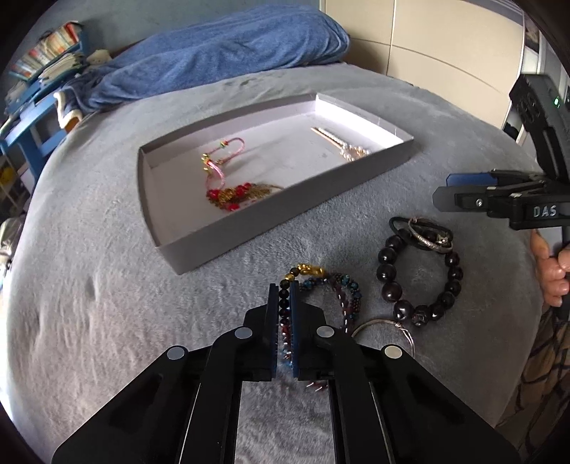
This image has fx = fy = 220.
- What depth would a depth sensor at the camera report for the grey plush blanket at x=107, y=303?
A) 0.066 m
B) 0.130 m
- B)
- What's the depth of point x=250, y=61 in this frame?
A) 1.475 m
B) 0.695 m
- B)
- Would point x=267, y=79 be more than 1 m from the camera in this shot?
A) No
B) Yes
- A)
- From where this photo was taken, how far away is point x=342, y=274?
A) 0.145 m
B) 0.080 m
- A)
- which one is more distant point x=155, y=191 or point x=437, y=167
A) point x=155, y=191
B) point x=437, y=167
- B)
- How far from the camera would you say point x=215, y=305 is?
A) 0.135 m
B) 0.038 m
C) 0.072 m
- A)
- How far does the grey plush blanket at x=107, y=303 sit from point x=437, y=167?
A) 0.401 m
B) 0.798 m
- A)
